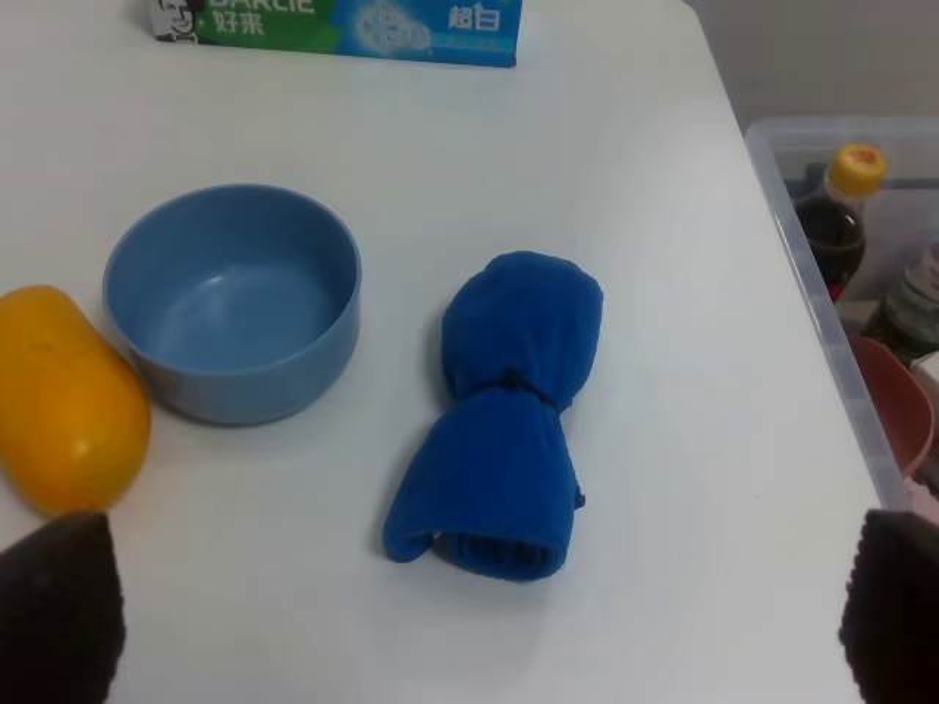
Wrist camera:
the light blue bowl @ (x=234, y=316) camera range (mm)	457
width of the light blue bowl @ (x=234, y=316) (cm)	10.9
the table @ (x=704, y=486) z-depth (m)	0.422
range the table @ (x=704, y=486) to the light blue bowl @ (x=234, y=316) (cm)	24.7
